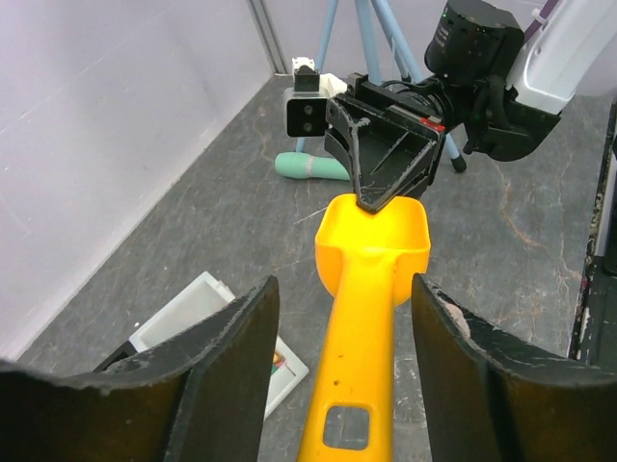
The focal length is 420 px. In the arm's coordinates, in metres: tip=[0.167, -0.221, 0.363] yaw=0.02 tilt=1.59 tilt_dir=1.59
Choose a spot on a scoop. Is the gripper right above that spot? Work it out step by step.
Scoop: pixel (374, 265)
Going straight down, the gripper lands at: (349, 298)
Error right in the image ≈ 0.008 m
Error up in the image ≈ 0.024 m
Image right, in the arm's axes = (cos(yaw), sin(yaw)) = (cos(0.02), sin(0.02)) = (1.000, 0.020)
Image up, in the arm's axes = (-sin(yaw), cos(yaw)) = (-0.020, 1.000)
Move = error right · image right + error up · image up = 0.008 · (1.000, 0.020) + 0.024 · (-0.020, 1.000) = (0.008, 0.024) m
Goal = tip + move = (0.167, -0.221) + (0.008, 0.024) = (0.175, -0.197) m
Length of the move = √(0.008² + 0.024²) = 0.025 m
Lined up (within 0.02 m)? 0.025 ≥ 0.02, so no
